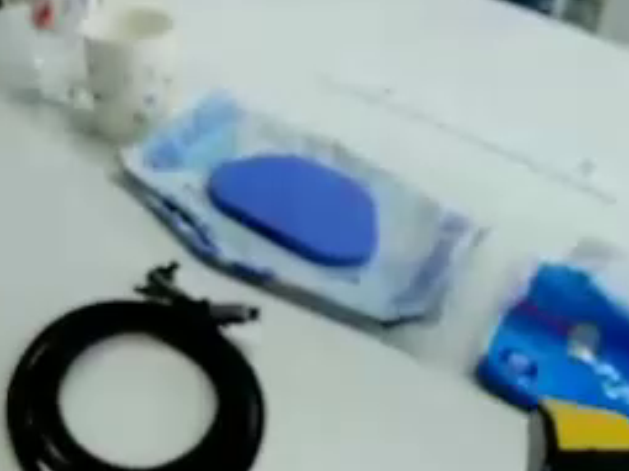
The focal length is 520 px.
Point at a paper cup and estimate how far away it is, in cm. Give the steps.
Location: (149, 50)
Opposite edges: (86, 78), (172, 71)
Size in the image = √((172 − 86)² + (78 − 71)²) = 86 px
True size ≈ 6.0 cm
Distance from the camera = focal length × true size ÷ size in the image = 520 × 6.0 ÷ 86 = 36.3 cm
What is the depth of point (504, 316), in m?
0.23
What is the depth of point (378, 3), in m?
0.73
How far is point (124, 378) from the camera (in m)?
0.21
